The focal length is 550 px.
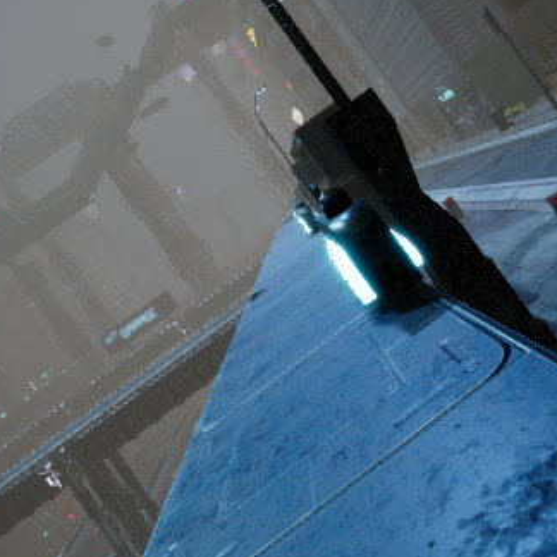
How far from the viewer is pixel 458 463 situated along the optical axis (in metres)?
1.08

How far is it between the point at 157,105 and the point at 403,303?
241ft

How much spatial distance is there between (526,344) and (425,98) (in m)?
28.4

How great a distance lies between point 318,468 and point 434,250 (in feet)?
13.3

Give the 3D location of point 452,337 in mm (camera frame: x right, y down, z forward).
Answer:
(495, 154, 1575)

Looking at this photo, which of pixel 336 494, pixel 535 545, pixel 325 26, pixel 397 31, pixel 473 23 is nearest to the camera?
pixel 535 545

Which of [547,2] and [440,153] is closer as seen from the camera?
[547,2]

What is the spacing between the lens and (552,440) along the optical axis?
0.95 m

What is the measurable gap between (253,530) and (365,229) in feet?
3.58

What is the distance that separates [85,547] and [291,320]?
4371 cm

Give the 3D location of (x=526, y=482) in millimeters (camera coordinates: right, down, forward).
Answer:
(394, 310, 914)

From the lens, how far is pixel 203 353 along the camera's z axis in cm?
2611

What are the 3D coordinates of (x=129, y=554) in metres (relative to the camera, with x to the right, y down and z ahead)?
(-6.62, 12.11, 28.05)

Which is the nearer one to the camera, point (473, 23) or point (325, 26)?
point (473, 23)

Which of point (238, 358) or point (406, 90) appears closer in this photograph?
point (238, 358)

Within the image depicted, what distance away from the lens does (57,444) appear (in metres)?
26.6

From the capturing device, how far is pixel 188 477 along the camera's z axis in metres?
2.13

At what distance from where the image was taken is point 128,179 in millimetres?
64012

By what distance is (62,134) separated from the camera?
251ft

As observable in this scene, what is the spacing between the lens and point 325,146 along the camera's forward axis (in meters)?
11.6

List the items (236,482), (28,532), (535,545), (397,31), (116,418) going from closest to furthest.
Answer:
(535,545), (236,482), (397,31), (116,418), (28,532)

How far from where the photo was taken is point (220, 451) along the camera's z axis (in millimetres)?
2127

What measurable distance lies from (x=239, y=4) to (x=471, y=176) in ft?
136
